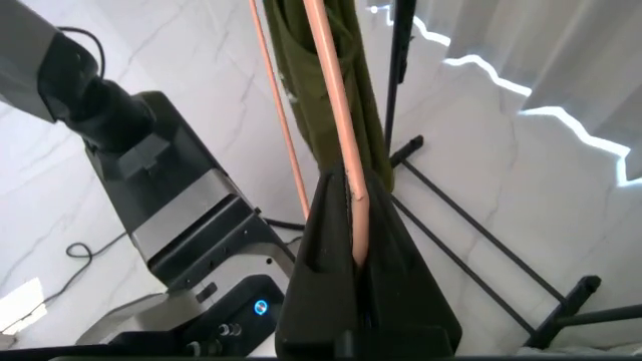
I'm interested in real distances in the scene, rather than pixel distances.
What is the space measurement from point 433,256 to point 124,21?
217.1 cm

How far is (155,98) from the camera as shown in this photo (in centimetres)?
51.8

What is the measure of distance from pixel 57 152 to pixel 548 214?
2.065m

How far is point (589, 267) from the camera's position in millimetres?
1010

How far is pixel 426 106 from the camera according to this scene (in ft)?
4.527

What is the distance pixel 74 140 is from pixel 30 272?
0.610 meters

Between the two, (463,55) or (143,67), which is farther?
(143,67)

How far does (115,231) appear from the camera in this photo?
1.257m

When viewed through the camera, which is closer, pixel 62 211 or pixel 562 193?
pixel 562 193

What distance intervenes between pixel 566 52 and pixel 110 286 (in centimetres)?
178.5

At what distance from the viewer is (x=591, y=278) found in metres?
0.963

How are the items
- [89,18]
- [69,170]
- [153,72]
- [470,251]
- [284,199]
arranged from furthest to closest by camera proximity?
[89,18], [153,72], [69,170], [284,199], [470,251]

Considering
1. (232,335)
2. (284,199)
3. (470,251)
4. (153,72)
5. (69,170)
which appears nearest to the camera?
(232,335)

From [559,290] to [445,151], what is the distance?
23.07 inches

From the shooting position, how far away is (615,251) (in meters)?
1.023

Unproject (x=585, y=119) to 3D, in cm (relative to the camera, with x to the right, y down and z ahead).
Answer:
(100.3, -22.9, 119.7)

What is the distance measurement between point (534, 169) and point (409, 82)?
618 millimetres

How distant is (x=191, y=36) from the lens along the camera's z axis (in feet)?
5.887

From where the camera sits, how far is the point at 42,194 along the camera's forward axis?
1.401 meters

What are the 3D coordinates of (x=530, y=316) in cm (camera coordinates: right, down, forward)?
(63.7, 40.8, 96.0)

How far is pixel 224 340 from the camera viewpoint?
0.369 metres

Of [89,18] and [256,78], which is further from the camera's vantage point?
[89,18]

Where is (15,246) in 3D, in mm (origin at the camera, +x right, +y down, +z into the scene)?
(-1230, 266, 1301)
